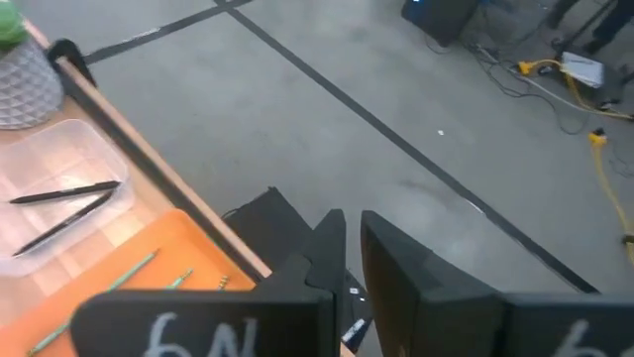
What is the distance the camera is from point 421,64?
2.244m

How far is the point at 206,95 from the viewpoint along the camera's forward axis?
5.625 ft

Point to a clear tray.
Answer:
[58,158]

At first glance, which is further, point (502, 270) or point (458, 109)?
point (458, 109)

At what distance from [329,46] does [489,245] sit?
1.545 metres

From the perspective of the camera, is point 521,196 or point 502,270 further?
point 521,196

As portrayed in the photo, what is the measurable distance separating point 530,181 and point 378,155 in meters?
0.949

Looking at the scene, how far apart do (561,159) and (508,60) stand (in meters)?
0.913

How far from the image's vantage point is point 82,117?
0.553 metres

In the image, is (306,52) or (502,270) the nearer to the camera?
(502,270)

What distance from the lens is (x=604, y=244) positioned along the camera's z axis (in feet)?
5.719

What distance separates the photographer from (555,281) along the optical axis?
61.43 inches

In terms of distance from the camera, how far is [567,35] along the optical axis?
2.741 meters

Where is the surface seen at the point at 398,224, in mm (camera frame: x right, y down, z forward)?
(401, 232, 1545)

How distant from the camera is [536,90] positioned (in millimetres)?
2366

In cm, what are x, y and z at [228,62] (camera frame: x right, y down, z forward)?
(-51.1, -66.4, 186.8)

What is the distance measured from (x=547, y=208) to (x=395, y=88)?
112.3 centimetres

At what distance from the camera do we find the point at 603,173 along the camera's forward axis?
6.729 feet
